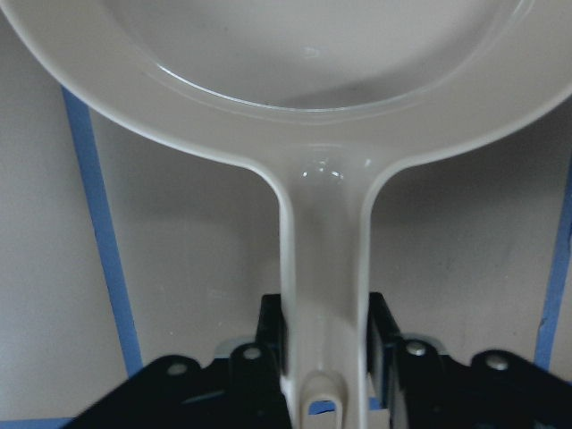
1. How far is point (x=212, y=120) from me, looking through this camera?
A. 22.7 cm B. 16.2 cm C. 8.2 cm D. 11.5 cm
B
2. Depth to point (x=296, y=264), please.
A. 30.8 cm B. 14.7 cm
B
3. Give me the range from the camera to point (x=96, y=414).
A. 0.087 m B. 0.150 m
A
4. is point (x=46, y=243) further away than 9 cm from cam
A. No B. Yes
B
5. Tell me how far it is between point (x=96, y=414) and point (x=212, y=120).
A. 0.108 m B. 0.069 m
A
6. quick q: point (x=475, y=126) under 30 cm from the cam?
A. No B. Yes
B
